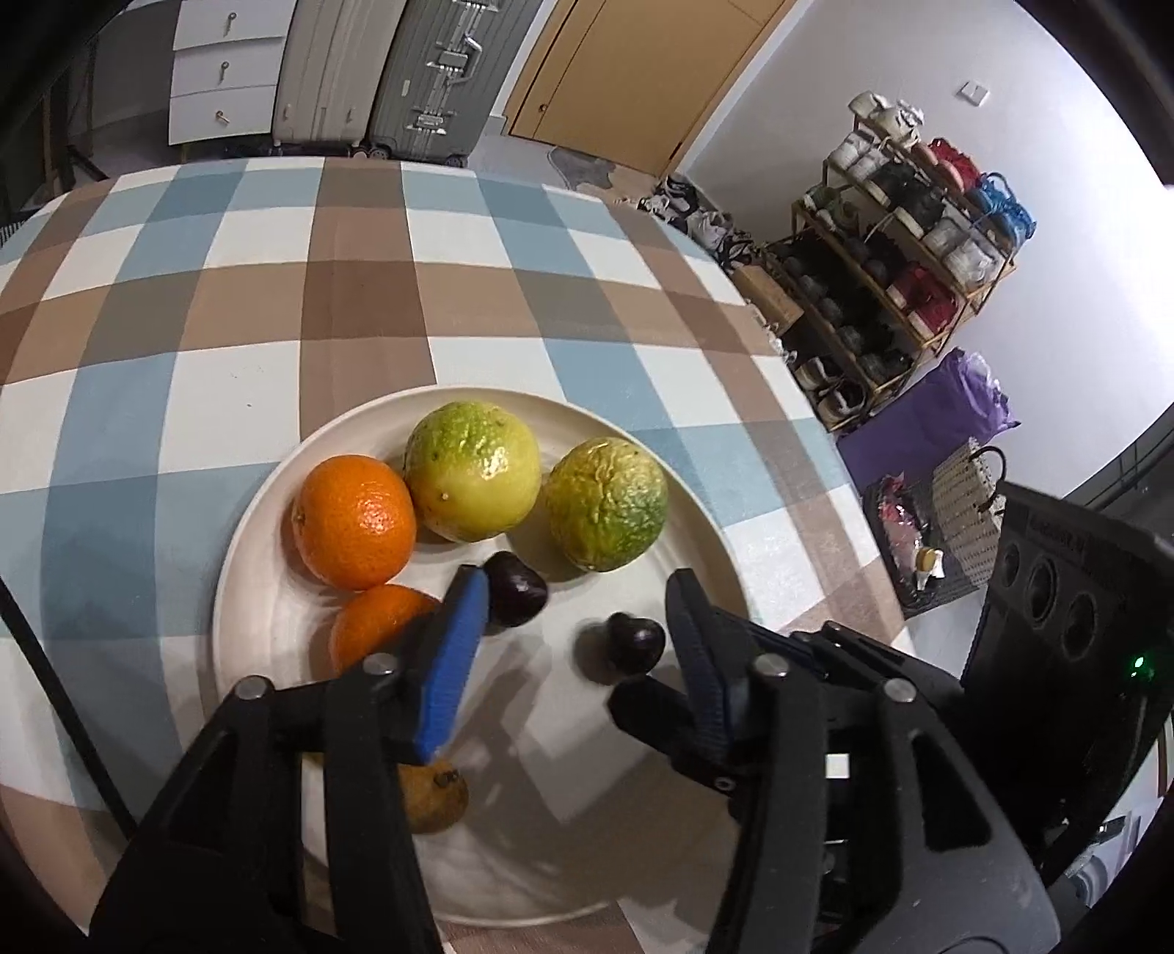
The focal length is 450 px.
1. In the real world, how wide is the green-yellow fruit seen at [470, 461]? Give it in mm.
48
2. Find the distance between the plate seen at [577, 820] and the camera. Give it in mm.
134
3. Distance of the plate seen at [577, 820] relative to the green-yellow fruit seen at [470, 461]? Give it in mm.
142
4. Find the distance between the green-yellow fruit seen at [470, 461] and the camera. Give it in mm.
145
